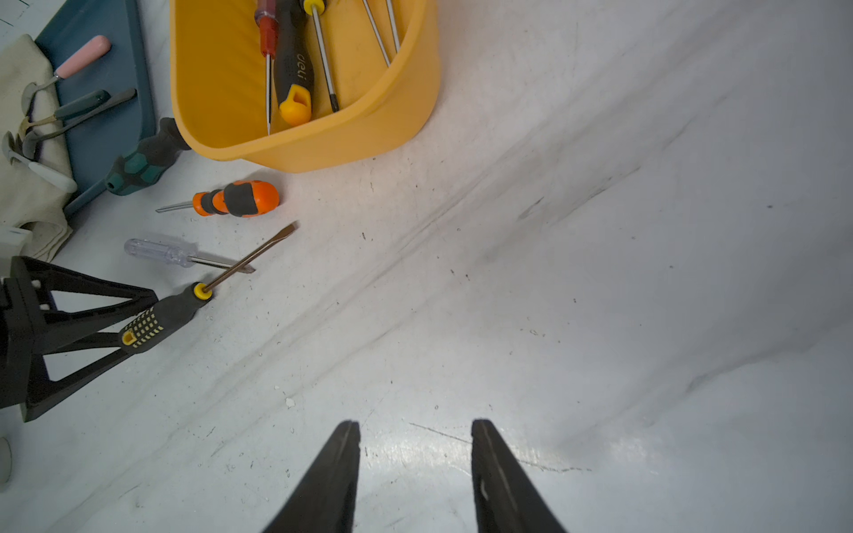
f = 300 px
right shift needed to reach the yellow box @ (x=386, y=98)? no
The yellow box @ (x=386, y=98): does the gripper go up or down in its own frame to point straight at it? up
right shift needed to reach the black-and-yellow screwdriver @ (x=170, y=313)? no
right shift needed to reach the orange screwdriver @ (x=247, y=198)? no
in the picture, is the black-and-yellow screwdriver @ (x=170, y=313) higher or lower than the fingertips higher
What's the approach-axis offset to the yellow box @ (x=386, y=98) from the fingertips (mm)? 86
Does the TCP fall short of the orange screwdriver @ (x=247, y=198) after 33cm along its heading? no
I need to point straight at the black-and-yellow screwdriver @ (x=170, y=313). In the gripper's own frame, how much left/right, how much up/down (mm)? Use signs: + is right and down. (-200, 52)
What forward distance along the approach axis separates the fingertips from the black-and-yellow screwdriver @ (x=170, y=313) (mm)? 137
